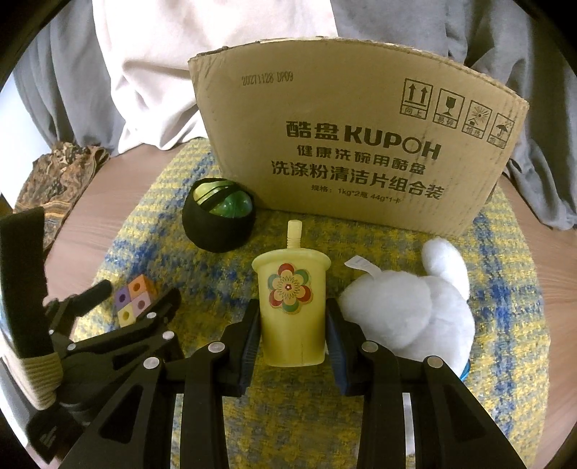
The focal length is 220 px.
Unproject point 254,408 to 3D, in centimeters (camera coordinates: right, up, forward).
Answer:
(-2.5, -10.8, 12.0)

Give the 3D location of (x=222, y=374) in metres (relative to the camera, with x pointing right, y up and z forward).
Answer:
(-0.024, -0.044, 0.065)

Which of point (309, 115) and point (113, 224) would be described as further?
point (113, 224)

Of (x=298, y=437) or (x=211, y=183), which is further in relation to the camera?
(x=211, y=183)

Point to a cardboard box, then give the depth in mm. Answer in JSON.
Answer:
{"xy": [357, 144], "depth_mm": 132}

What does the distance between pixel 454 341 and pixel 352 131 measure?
0.135 m

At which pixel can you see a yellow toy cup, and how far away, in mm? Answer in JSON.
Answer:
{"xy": [291, 301], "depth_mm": 99}

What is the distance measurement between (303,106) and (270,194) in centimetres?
9.0

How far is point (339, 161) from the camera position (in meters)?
0.147

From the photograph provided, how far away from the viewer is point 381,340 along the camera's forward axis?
8.9 centimetres

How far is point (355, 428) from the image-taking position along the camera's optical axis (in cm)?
10.6

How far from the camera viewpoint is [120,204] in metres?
0.275

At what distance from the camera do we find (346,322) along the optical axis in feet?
0.305

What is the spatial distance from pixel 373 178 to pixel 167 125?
358 mm

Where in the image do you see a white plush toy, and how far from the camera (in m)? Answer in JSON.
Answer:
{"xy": [415, 307], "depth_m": 0.088}

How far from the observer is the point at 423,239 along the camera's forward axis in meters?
0.183

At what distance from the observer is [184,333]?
0.154 meters

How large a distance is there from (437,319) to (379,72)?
0.131m

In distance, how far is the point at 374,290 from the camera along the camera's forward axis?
0.102 m

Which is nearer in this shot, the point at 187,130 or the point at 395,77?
the point at 395,77
